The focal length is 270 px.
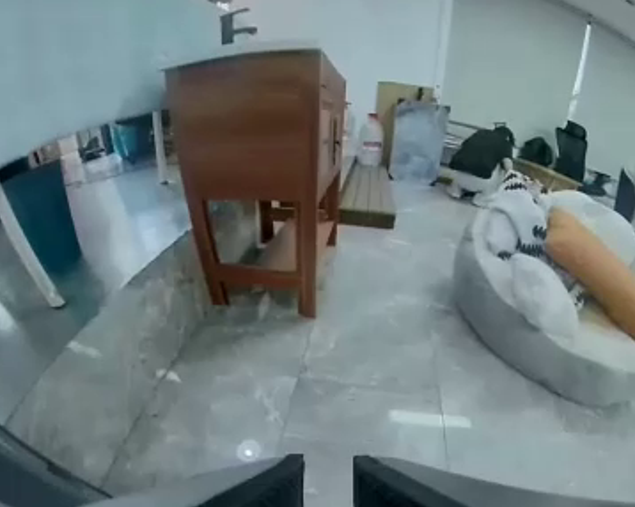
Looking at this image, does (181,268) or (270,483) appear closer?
(270,483)

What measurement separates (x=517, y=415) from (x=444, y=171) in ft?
9.092

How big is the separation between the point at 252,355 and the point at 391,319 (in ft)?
1.602

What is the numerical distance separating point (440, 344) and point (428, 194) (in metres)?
1.973

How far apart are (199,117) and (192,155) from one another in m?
0.101

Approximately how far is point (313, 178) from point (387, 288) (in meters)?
0.588

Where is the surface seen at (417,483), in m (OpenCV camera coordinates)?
(0.033, 0.072, 0.061)

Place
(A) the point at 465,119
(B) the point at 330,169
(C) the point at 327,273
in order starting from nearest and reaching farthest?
(B) the point at 330,169
(C) the point at 327,273
(A) the point at 465,119

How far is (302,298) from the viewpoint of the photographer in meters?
0.865

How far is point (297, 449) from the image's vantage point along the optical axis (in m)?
0.491

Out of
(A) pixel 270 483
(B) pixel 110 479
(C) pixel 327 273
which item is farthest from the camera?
(C) pixel 327 273

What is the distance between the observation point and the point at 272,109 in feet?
2.029

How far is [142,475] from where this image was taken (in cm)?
40.2

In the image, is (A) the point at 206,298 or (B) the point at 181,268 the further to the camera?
(A) the point at 206,298

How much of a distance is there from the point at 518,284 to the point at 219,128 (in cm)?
89.3

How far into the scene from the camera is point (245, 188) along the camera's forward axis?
2.369 feet

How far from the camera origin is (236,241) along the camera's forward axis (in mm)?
1130

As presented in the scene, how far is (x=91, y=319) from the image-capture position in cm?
44.5

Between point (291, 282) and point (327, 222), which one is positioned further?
point (327, 222)

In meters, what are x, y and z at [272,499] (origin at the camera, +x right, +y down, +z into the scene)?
(-0.017, 0.083, 0.065)

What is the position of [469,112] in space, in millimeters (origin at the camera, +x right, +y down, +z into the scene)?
(1697, -1707, 2812)

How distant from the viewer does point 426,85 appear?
2.764 metres

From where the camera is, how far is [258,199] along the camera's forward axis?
0.731m
